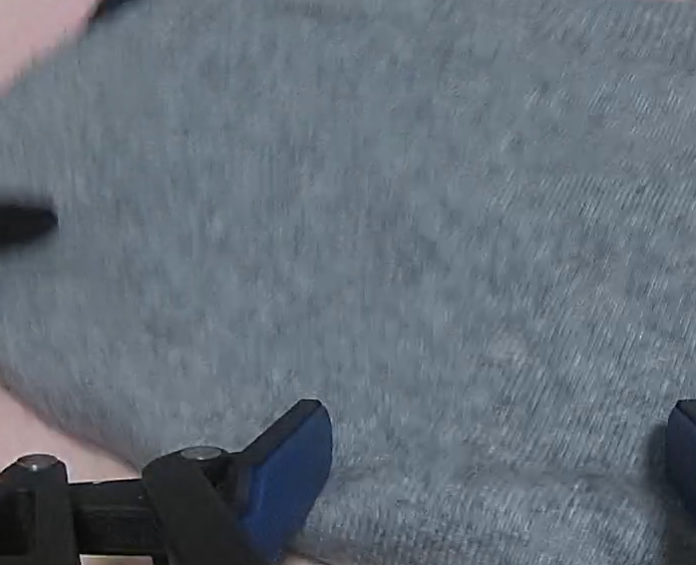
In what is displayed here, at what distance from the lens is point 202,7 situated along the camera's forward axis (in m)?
0.31

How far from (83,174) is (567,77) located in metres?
0.17

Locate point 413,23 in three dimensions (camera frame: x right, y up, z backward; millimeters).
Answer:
(22, 96, -267)

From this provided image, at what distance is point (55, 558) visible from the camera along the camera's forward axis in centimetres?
7.5

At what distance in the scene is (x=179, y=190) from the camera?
24.1 centimetres

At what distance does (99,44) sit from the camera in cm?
32.2

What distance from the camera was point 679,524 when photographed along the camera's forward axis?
12.7cm

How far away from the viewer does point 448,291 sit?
0.577 ft

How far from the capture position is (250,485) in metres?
0.10

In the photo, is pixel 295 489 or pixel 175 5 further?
pixel 175 5

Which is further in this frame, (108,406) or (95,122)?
(95,122)

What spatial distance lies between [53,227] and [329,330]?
0.11 metres

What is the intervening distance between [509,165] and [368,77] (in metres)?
0.07

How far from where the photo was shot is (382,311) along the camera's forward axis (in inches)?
7.16

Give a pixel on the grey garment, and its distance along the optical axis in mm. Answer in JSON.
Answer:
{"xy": [560, 208], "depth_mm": 179}

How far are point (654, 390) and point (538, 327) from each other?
0.097ft

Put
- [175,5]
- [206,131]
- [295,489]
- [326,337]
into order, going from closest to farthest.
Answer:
1. [295,489]
2. [326,337]
3. [206,131]
4. [175,5]

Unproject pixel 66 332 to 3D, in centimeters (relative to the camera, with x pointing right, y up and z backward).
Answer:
(-8.2, -1.5, -20.6)
